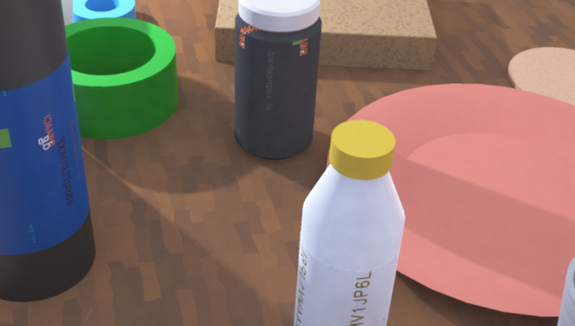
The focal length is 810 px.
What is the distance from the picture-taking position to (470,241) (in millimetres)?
546

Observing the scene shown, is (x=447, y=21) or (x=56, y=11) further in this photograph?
(x=447, y=21)

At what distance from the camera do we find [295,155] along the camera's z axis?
2.027 feet

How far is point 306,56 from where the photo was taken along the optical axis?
559 millimetres

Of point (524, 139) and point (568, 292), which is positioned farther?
point (524, 139)

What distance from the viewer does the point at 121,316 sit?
1.595ft

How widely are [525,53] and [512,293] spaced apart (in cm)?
32.0

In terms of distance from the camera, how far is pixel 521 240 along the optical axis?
549 millimetres

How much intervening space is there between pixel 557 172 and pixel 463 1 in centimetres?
28.5

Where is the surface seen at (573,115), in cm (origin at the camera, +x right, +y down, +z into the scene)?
(23.0, -3.8, 65.3)

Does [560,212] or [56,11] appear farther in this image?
[560,212]

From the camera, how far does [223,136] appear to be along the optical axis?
0.633 metres

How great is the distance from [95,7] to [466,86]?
35.4 cm

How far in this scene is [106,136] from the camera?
62.1cm

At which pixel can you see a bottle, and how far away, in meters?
(350, 232), 0.386 meters

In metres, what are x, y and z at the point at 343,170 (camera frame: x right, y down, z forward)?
(0.026, 0.003, 0.376)

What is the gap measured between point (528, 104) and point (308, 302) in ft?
1.071

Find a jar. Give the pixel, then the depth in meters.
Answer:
(276, 75), 0.560 meters

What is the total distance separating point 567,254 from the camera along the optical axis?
1.772 ft
